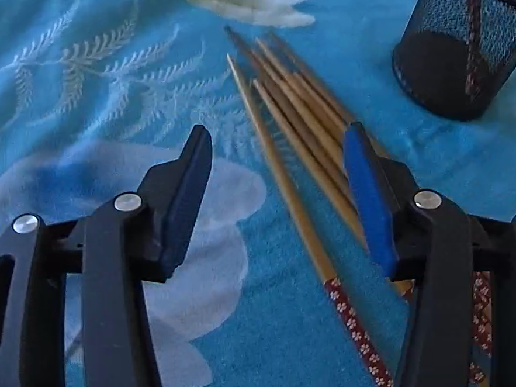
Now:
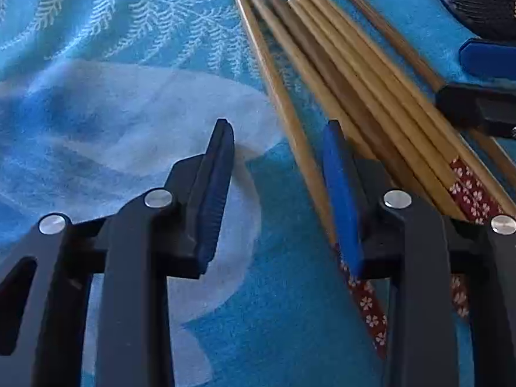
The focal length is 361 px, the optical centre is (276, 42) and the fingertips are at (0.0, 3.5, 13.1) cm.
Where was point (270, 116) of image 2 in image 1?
[254, 187]
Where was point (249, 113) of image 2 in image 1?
[238, 185]
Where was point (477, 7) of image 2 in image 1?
[431, 87]
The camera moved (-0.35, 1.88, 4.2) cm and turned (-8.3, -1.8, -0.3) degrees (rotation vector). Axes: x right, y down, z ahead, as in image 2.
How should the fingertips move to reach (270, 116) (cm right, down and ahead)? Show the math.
Same point in image 1: (254, 187)
Lens distortion: too large to triangulate
Estimated depth ~ 13.6 cm
Right of the camera = (x - centre x) * depth / focal length = (270 - 276) * 13.6 / 361 = -0.2 cm
Down from the camera = (y - centre y) * depth / focal length = (116 - 42) * 13.6 / 361 = 2.8 cm
Offset = (right, down, depth) - fingertips = (-0.2, 2.8, 13.6) - (0.0, 3.5, 13.1) = (-0.2, -0.7, 0.5) cm
Would closing now pinch that exact spot? maybe
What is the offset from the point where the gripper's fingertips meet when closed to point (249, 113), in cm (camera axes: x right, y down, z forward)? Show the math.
Same point in image 1: (238, 185)
Lens distortion: too large to triangulate
Estimated depth ~ 13.5 cm
Right of the camera = (x - centre x) * depth / focal length = (249 - 276) * 13.5 / 361 = -1.0 cm
Down from the camera = (y - centre y) * depth / focal length = (113 - 42) * 13.5 / 361 = 2.7 cm
Offset = (right, down, depth) - fingertips = (-1.0, 2.7, 13.5) - (0.0, 3.5, 13.1) = (-1.0, -0.8, 0.4) cm
Would closing now pinch that exact spot? maybe
